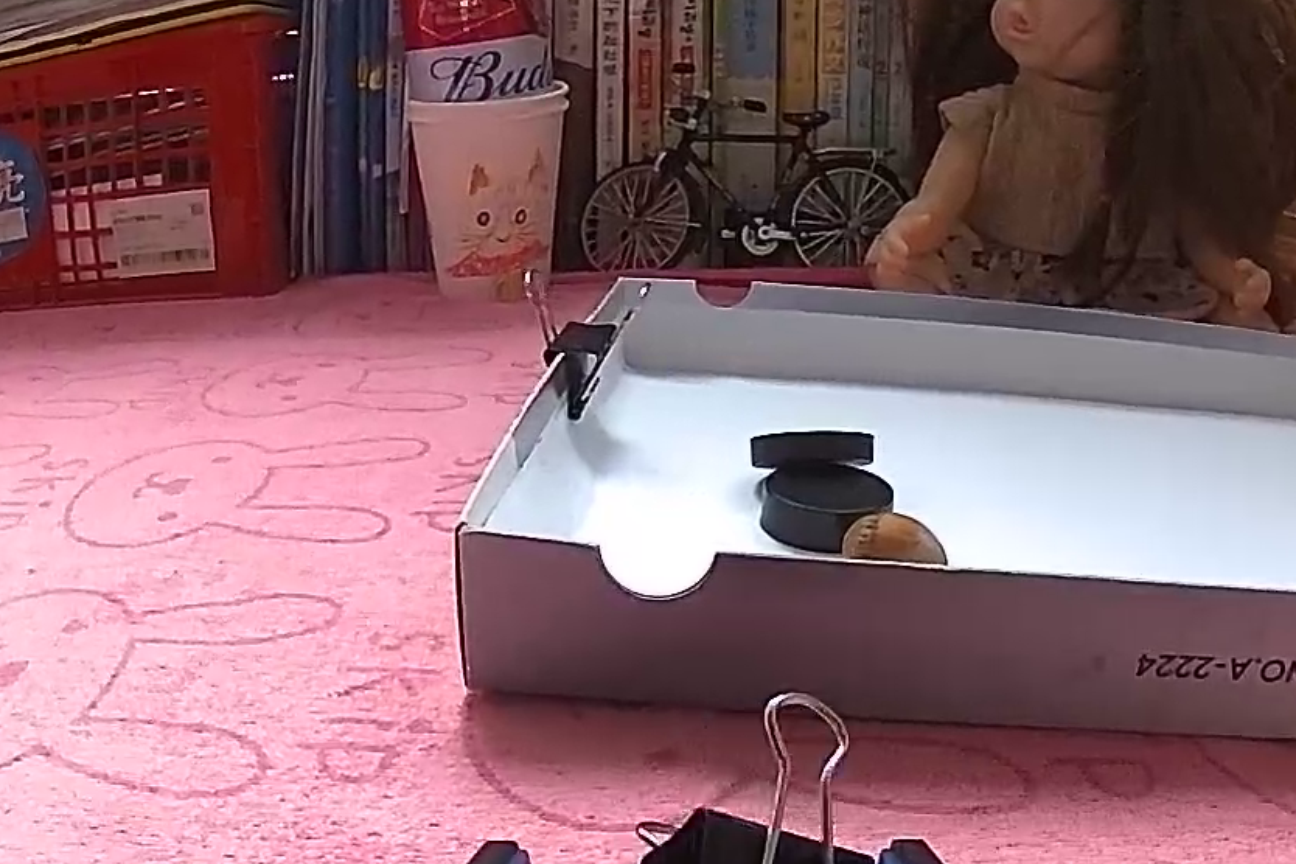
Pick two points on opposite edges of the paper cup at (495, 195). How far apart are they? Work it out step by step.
Real size ≈ 6.1 cm
Opposite edges: (424, 204), (556, 189)
Apparent size = sqrt((556 - 424)^2 + (204 - 189)^2) = 133 px
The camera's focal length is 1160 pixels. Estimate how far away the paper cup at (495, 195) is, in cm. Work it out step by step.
Depth = focal length * real size / apparent size = 1160 * 6.1 / 133 = 53.2 cm
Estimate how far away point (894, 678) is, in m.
0.22
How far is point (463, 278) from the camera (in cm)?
52.4
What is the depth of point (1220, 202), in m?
0.45
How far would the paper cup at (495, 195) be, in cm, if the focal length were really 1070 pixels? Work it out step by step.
Depth = focal length * real size / apparent size = 1070 * 6.1 / 133 = 49.1 cm
